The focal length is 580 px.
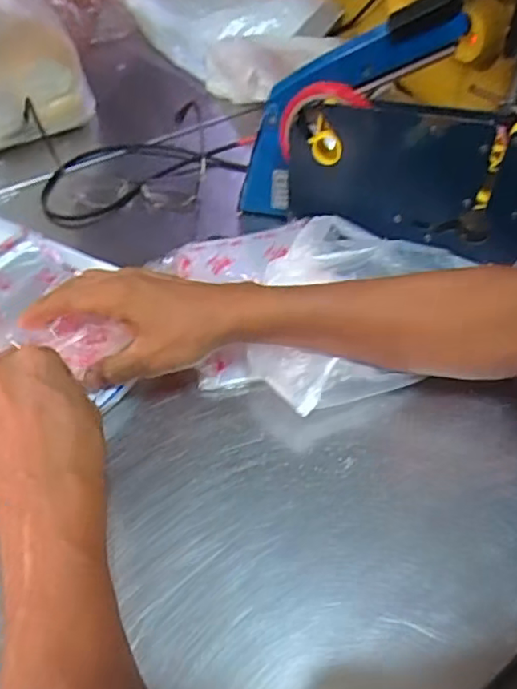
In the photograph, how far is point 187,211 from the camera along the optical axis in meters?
0.598

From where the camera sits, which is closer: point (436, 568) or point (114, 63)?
point (436, 568)

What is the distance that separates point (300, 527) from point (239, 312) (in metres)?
0.158

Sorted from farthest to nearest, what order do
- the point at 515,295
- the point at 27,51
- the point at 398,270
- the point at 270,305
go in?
the point at 27,51 > the point at 398,270 > the point at 270,305 > the point at 515,295

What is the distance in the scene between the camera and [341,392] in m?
0.421

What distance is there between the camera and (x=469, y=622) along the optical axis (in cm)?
33.1

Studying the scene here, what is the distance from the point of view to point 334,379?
41.9cm

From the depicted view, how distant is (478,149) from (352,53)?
0.137m

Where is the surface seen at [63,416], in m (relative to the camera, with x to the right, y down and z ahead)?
(-0.112, 0.042, 0.338)

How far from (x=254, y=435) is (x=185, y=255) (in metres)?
0.179

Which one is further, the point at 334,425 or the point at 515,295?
the point at 334,425

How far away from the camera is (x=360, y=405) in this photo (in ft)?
1.451

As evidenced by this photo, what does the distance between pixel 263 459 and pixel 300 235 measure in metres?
0.207

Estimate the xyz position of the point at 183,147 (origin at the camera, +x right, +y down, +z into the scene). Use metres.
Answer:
(-0.080, -0.213, 0.665)

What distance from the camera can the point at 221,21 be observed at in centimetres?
79.0

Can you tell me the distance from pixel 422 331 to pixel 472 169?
139 mm

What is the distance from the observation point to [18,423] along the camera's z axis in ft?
1.081

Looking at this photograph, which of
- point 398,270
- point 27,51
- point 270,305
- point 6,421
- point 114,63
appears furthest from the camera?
point 114,63

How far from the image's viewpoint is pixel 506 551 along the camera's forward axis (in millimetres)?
358

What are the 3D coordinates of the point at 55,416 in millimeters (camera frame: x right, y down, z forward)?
(-115, 42, 333)

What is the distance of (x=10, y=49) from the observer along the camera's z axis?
58.8 centimetres

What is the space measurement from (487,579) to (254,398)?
212 mm

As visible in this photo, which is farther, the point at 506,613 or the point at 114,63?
the point at 114,63
